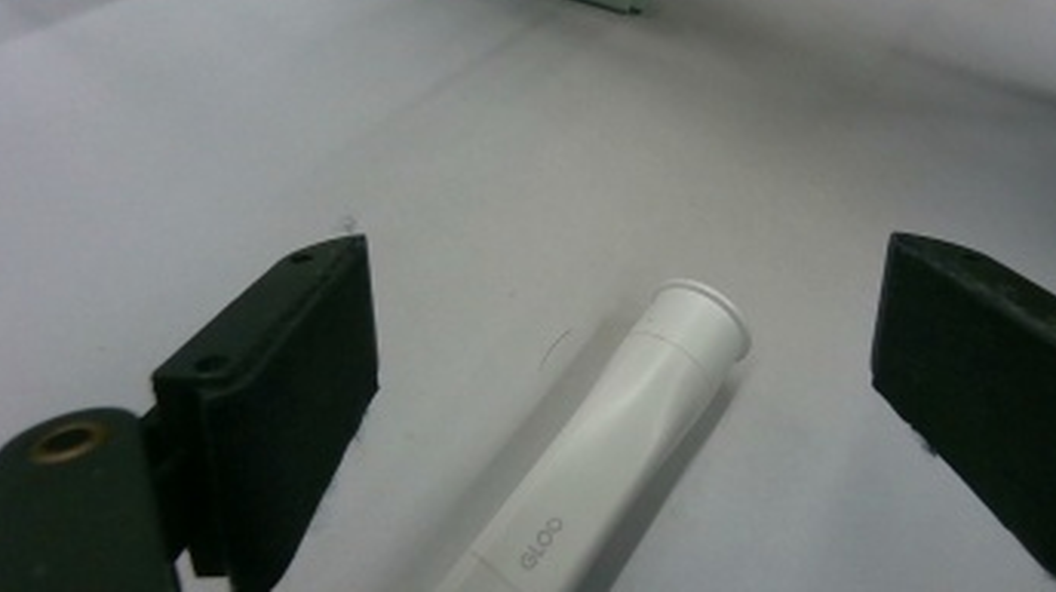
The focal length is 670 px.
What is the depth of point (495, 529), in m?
0.121
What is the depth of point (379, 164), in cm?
19.9
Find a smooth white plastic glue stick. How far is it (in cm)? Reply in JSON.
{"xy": [532, 553], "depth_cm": 11.9}
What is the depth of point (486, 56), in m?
0.241
